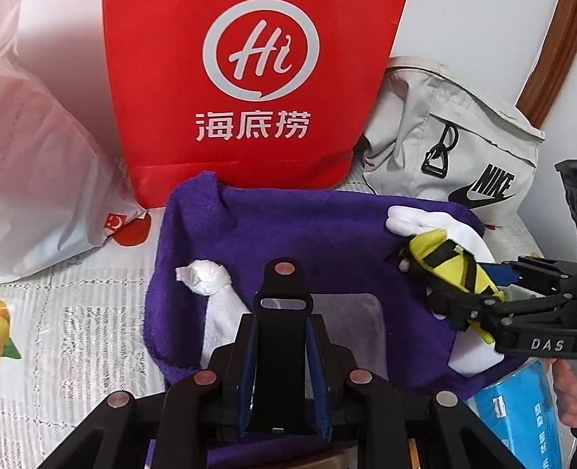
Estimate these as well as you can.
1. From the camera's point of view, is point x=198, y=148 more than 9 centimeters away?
yes
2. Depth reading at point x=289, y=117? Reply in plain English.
22.7 centimeters from the camera.
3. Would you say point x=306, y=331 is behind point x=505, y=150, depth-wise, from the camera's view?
no
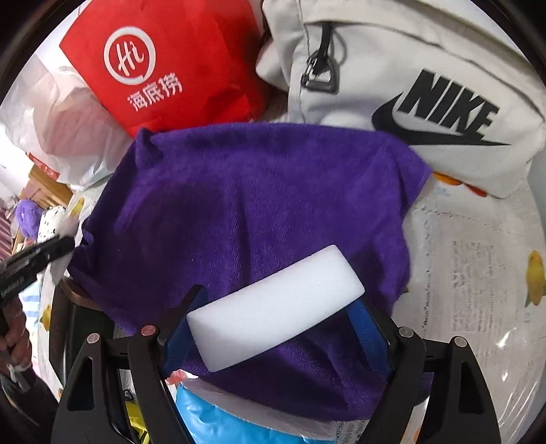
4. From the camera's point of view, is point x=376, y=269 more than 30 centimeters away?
no
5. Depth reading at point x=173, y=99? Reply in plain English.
19.2 centimeters from the camera.
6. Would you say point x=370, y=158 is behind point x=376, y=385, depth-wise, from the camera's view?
yes
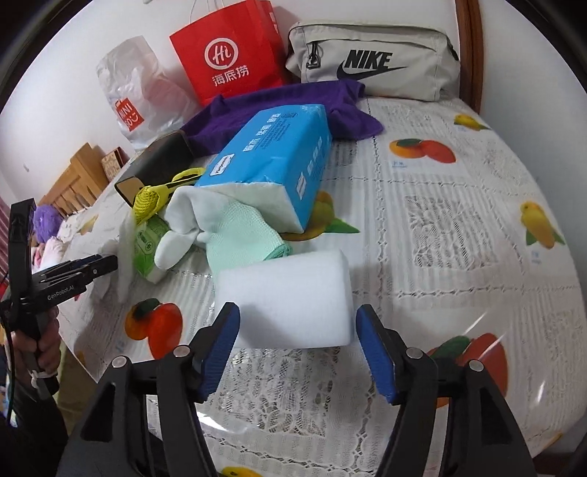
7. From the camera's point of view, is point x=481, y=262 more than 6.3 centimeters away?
yes
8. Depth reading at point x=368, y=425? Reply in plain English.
9.5 centimeters from the camera.
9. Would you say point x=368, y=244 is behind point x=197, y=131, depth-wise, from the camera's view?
no
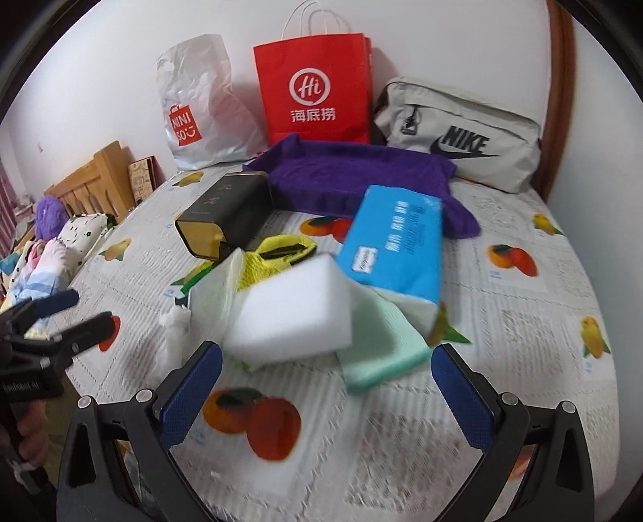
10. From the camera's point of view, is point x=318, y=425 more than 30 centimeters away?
no
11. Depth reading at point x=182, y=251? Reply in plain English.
30.9 centimeters from the camera.
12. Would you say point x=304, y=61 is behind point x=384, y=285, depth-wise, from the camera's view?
yes
